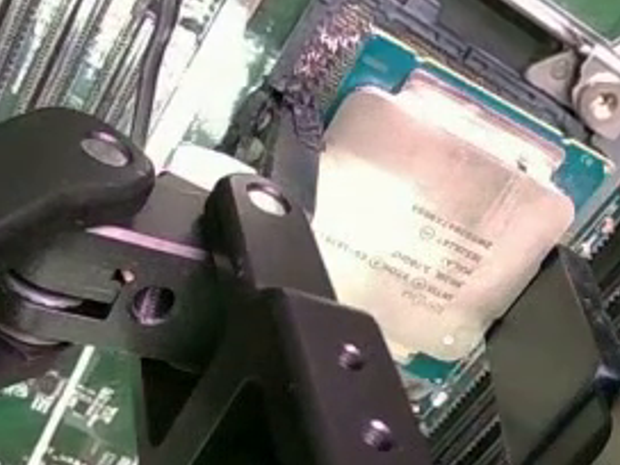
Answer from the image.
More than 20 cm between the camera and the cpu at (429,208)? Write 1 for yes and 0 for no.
0
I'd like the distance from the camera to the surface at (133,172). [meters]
0.11 m
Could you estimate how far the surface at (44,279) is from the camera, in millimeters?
104 mm
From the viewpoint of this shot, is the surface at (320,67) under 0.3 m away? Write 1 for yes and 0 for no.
1
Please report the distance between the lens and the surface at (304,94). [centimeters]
15 cm
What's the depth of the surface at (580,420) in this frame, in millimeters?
127 mm
